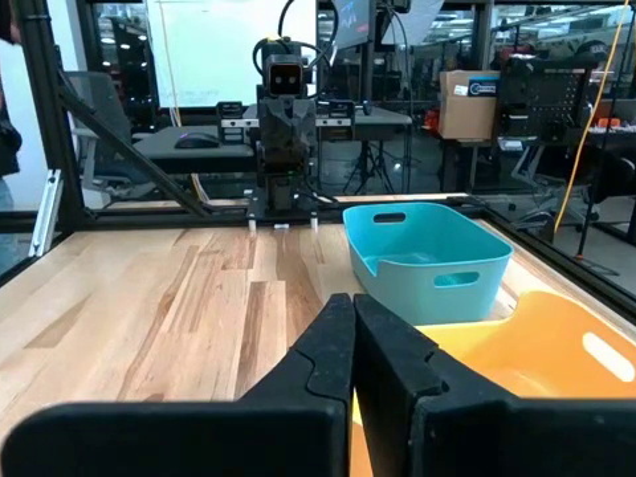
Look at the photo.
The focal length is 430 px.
Q: I'd like to know the distance between pixel column 414, row 270 and pixel column 151, row 260.
A) 0.394 m
B) 0.205 m
A: A) 0.394 m
Q: How far into the scene is pixel column 411, row 33, counting from the camera?
A) 1.542 m
B) 3.176 m
A: B) 3.176 m
Q: Which one is deeper in the image, pixel column 167, row 280 or pixel column 256, row 379?
A) pixel column 256, row 379
B) pixel column 167, row 280
A: B) pixel column 167, row 280
Q: How far from pixel column 256, row 379 is pixel column 167, row 280?
A) 0.529 m
B) 2.496 m
C) 0.244 m
D) 1.149 m
A: C) 0.244 m
Q: which of pixel column 225, row 313 and pixel column 151, row 260 does the camera see from farther away
A) pixel column 151, row 260
B) pixel column 225, row 313
A: A) pixel column 151, row 260
Q: what is distance of pixel column 166, row 139 to the camera
A) 0.583 m
B) 0.266 m
C) 2.808 m
D) 1.280 m
A: D) 1.280 m
Q: Camera-to-pixel column 414, row 270 range?
A) 0.622 m
B) 0.405 m
A: B) 0.405 m
